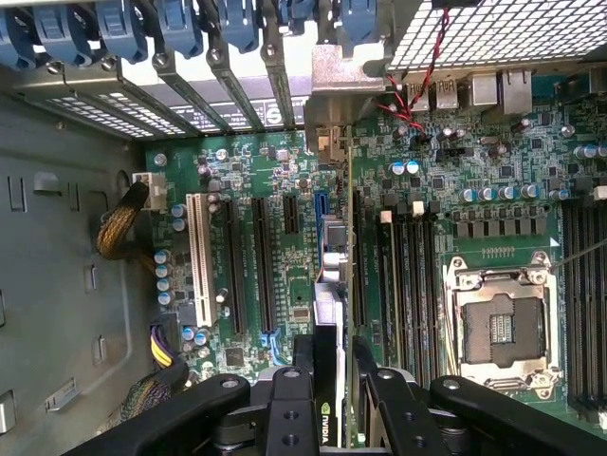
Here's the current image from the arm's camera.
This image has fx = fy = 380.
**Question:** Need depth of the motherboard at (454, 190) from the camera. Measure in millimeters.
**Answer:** ~246 millimeters

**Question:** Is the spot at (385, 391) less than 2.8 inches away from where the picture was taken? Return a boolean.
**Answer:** false

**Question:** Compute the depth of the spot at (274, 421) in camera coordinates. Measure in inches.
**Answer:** ~3.2 inches

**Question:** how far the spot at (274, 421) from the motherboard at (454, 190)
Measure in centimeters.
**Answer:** ~20.6 centimeters

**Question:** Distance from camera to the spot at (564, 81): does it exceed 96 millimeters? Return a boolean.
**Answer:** true

